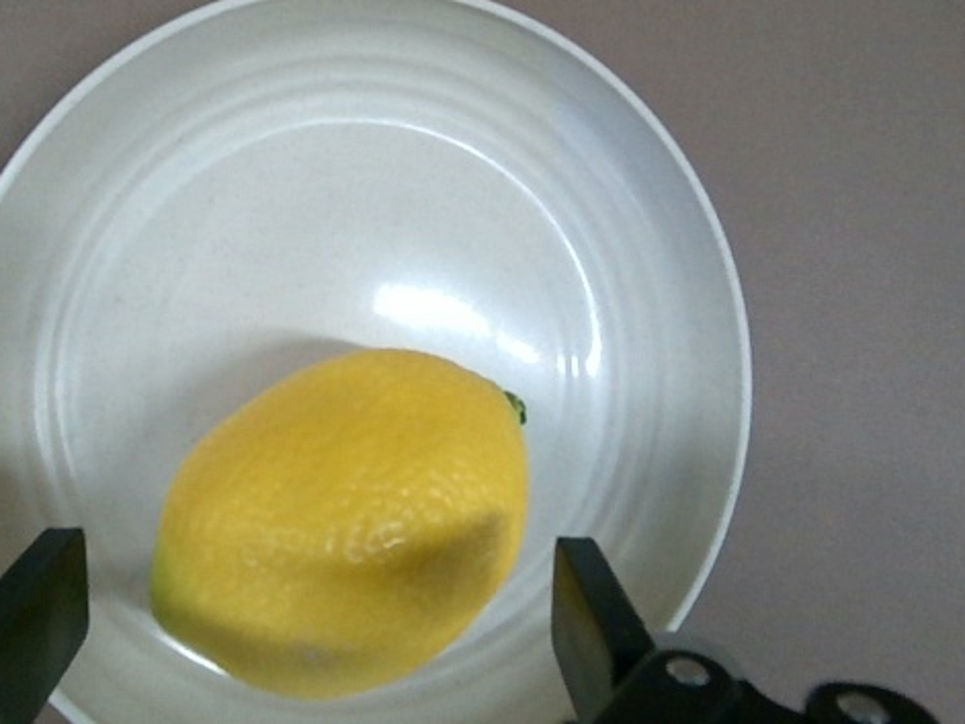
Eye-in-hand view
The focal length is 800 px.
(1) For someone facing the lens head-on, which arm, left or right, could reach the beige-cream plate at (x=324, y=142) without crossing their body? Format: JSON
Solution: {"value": "right"}
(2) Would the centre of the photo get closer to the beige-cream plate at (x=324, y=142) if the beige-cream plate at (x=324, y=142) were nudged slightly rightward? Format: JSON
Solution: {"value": "yes"}
